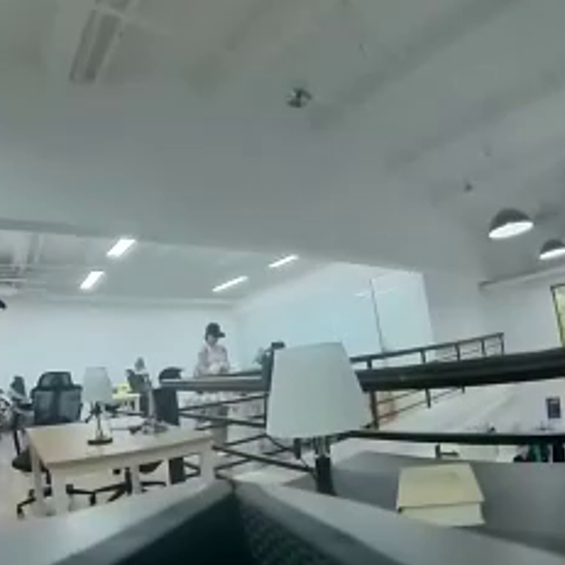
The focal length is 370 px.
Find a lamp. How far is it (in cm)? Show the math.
Position in the image: (316, 392)
Edges: (267, 418), (365, 418)
Apparent size = 365 − 267 = 98 px
True size ≈ 18.6 cm
Depth = focal length × true size ÷ apparent size = 370 × 18.6 ÷ 98 = 70.2 cm
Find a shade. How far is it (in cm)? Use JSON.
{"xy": [99, 387], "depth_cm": 181.5}
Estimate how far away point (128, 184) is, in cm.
278.4
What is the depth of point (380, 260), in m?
4.361
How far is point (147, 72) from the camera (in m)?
2.888
